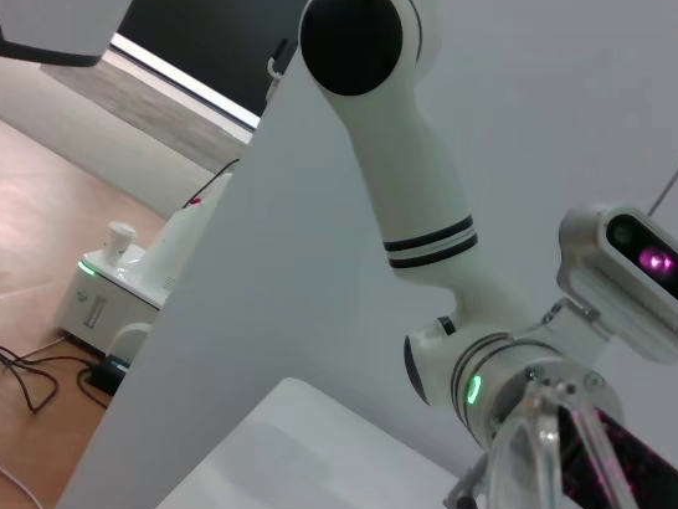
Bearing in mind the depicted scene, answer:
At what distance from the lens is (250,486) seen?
554 mm

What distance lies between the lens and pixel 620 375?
0.758 meters

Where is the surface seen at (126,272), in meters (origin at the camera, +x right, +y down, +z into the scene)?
(-0.640, 0.054, 2.268)

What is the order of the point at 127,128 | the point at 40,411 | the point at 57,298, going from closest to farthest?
the point at 40,411
the point at 57,298
the point at 127,128

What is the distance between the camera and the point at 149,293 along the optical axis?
7.353ft

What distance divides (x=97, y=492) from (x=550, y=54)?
2.353ft

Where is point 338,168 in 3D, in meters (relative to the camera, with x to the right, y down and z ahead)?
(-0.001, -0.090, 0.786)

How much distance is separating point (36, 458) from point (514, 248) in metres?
1.408

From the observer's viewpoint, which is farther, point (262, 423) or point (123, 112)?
point (123, 112)

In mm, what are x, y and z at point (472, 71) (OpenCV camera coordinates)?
(132, -181, 750)

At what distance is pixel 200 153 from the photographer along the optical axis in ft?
18.447

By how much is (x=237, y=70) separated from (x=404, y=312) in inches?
197.54

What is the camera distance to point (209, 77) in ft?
19.071

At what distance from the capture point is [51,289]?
8.461 ft

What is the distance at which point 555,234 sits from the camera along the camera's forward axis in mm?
752

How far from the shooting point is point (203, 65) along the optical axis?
228.36 inches

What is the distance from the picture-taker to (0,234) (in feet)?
9.086

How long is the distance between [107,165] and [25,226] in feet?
4.409

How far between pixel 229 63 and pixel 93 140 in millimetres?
1439

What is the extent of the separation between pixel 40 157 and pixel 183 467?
3.331 meters

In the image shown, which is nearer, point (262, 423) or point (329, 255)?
point (262, 423)

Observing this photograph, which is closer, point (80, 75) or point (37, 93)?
point (37, 93)

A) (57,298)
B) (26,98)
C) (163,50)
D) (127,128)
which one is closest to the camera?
(57,298)
